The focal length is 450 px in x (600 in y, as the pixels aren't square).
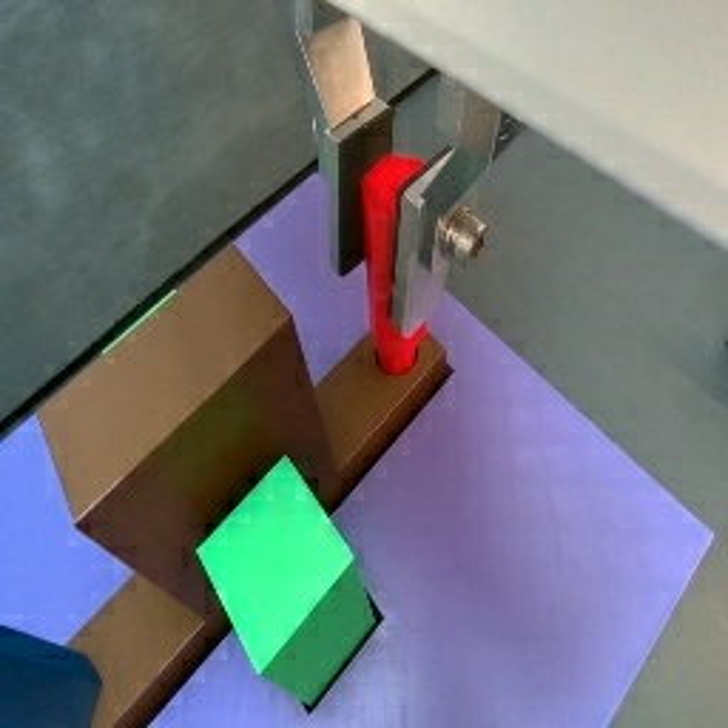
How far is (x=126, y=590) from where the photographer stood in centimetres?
15.5

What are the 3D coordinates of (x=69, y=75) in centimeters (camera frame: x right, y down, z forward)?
(-18.5, -14.2, 28.6)

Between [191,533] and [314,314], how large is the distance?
11.5 centimetres

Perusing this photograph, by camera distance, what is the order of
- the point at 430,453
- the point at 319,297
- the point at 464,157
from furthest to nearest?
1. the point at 319,297
2. the point at 430,453
3. the point at 464,157

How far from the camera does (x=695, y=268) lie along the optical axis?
26.6 cm

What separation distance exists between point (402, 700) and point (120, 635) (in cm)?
9.5

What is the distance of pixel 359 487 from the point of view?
0.176m

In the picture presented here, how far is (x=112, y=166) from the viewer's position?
0.298m

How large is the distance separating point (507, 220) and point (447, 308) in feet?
0.414

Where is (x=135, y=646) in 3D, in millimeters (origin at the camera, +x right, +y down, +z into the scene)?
(-73, 70, 147)

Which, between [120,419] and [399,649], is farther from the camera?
[399,649]

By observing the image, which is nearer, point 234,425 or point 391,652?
point 234,425

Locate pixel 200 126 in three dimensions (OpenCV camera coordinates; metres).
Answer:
(-0.111, -0.130, 0.318)

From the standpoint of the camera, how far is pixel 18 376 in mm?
284

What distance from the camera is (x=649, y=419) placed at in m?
0.229

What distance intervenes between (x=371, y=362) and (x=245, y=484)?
77mm

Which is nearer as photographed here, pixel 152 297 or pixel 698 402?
pixel 698 402

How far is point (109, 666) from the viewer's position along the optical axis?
5.71 inches

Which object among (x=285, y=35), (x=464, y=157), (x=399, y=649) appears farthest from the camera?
(x=285, y=35)

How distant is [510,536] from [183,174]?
0.280 metres

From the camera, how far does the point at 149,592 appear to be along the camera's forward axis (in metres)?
0.154

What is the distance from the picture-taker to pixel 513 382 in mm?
187

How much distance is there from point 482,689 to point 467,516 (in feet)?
0.142
